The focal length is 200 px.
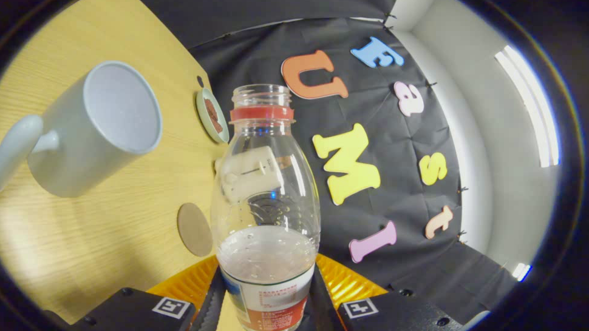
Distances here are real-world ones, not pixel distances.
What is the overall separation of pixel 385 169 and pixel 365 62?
0.759 m

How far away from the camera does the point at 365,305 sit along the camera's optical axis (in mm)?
63

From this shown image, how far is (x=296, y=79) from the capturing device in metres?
0.907

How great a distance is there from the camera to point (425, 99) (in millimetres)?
1104

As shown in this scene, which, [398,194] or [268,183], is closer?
[268,183]

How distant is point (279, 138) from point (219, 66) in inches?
39.15

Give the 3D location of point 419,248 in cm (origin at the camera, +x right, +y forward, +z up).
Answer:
(81.3, 96.0, -56.1)

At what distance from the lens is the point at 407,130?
3.368ft

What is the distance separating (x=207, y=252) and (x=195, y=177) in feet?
0.593

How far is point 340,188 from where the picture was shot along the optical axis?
898 millimetres

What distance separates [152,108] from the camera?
111 mm

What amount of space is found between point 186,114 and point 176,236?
1.248ft

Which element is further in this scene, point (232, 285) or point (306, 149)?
point (306, 149)

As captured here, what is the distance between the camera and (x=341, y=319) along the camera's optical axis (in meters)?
0.059

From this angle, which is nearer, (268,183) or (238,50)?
(268,183)

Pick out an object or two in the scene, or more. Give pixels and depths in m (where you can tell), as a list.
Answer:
- round brown coaster [194,229]: 0.280 m
- clear plastic bottle [266,208]
- pale grey mug [84,129]
- light wooden table [103,238]: 0.107 m
- small green-rimmed dish [211,114]

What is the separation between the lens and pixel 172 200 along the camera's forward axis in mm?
262

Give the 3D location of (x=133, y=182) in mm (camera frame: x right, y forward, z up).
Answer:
(-201, 190, -20)
